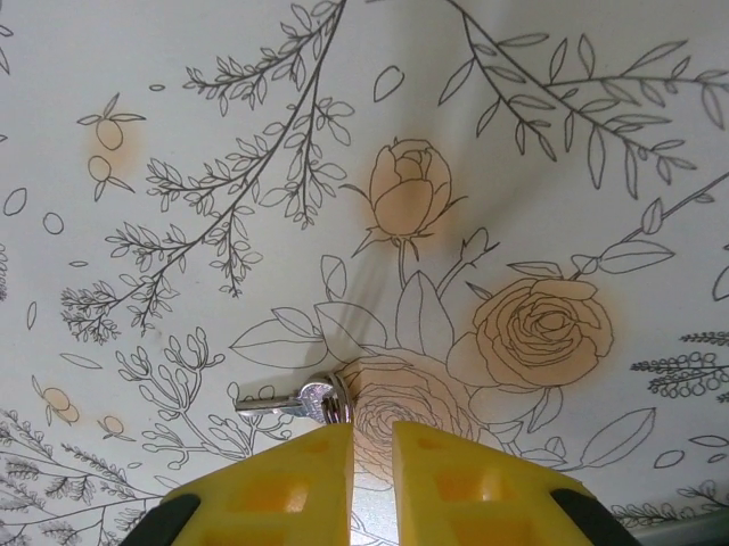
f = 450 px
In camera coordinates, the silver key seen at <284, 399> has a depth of 115 mm.
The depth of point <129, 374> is 125 mm.
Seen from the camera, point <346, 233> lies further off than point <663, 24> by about 26 mm.
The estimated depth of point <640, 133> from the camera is 73 mm.
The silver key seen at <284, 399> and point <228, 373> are 16 mm apart.
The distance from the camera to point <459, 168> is 82 mm.
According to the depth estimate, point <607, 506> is 103 mm from the camera.
